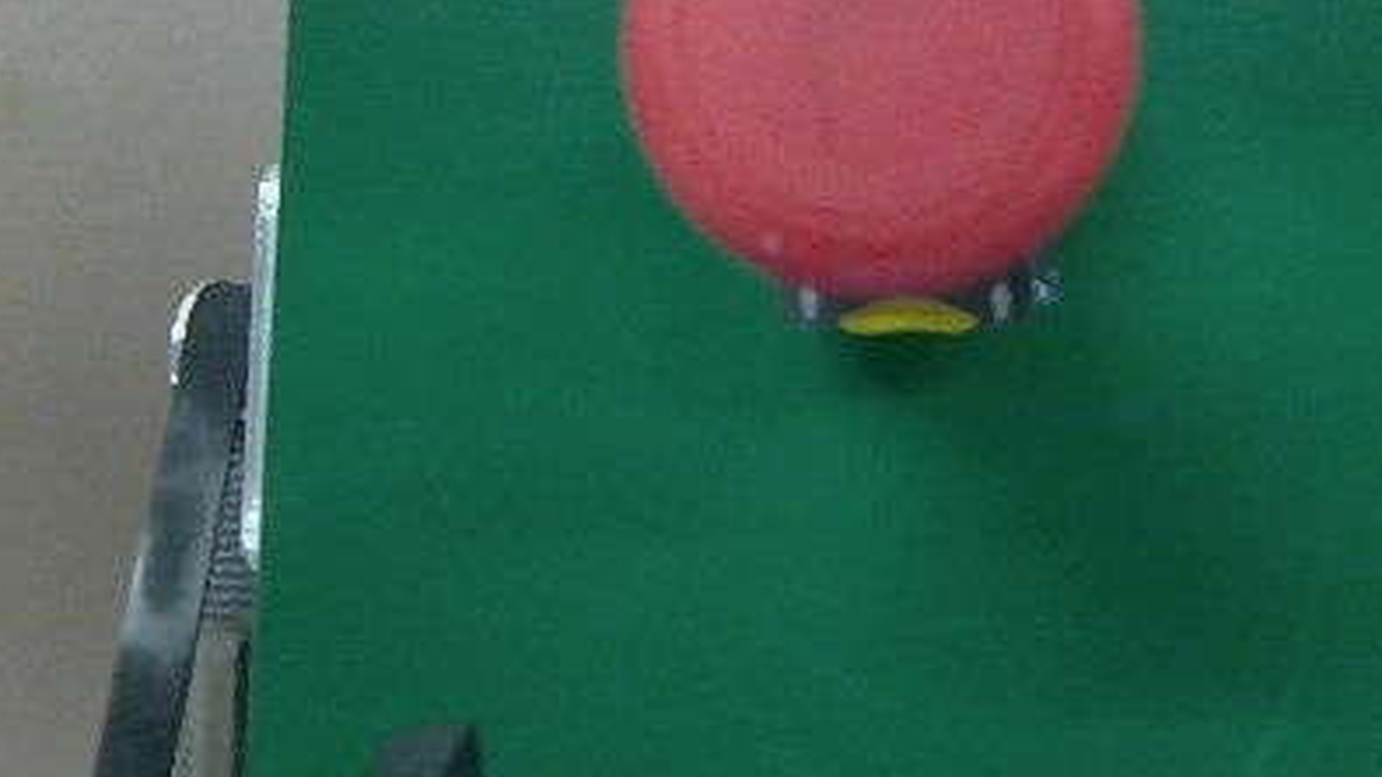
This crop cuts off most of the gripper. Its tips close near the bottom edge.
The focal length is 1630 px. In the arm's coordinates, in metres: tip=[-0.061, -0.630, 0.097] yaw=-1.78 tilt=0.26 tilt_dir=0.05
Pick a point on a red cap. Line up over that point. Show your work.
Red cap: pixel (883, 33)
Where the gripper would land: (967, 703)
Gap right in the image ≈ -0.005 m
Gap up in the image ≈ 0.066 m
Image right, in the arm's axes = (cos(yaw), sin(yaw)) = (cos(-1.78), sin(-1.78)) = (-0.208, -0.978)
Image up, in the arm's axes = (-sin(yaw), cos(yaw)) = (0.978, -0.208)
Move = gap right * image right + gap up * image up = -0.005 * (-0.208, -0.978) + 0.066 * (0.978, -0.208) = (0.066, -0.009) m
Goal = tip + move = (-0.061, -0.630) + (0.066, -0.009) = (0.005, -0.639) m
Length of the move = sqrt(0.066^2 + (-0.009)^2) = 0.067 m
Lined up before moving (within 0.02 m)? 0.067 >= 0.02, so no
